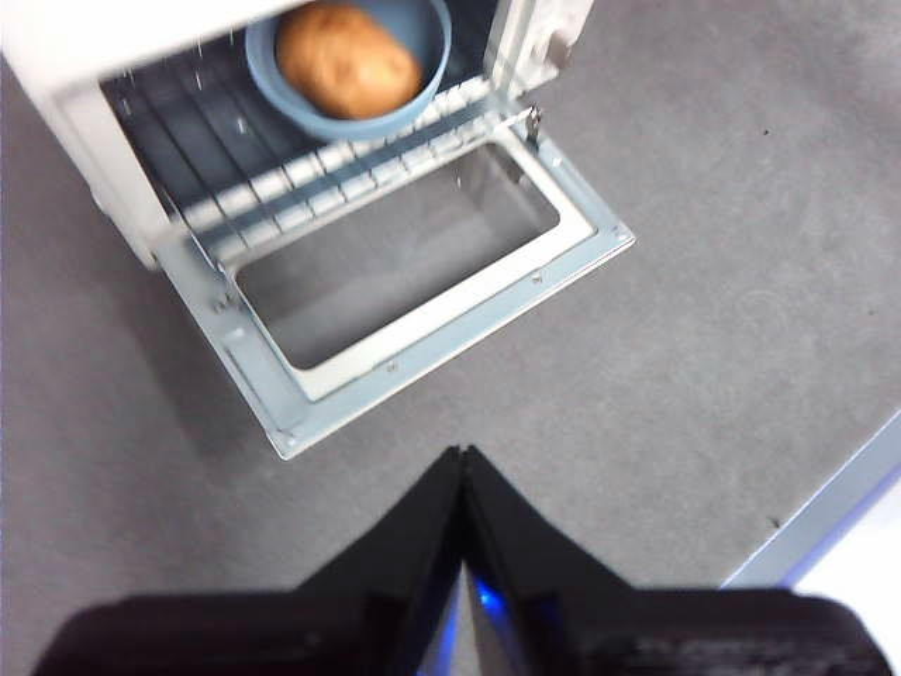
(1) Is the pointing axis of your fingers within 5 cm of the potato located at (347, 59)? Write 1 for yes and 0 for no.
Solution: 0
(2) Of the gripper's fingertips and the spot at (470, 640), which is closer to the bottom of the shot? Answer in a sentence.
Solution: The spot at (470, 640) is nearer the bottom of the shot than the gripper's fingertips.
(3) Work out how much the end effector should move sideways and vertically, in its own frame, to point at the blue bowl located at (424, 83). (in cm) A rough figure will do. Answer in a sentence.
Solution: In the gripper's own frame, pointing the fingers straight at the blue bowl located at (424, 83) calls for a shift of 2 cm left and 8 cm up.
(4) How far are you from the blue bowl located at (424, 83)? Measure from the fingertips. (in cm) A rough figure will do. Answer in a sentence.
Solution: The distance from the fingertips to the blue bowl located at (424, 83) is 34 cm.
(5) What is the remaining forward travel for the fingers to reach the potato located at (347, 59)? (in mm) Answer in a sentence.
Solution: Looking down the gripper's axis, the fingertips are behind the potato located at (347, 59) by 304 mm.
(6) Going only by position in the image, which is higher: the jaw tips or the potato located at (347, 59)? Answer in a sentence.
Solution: In the image, the potato located at (347, 59) appears higher than the jaw tips.
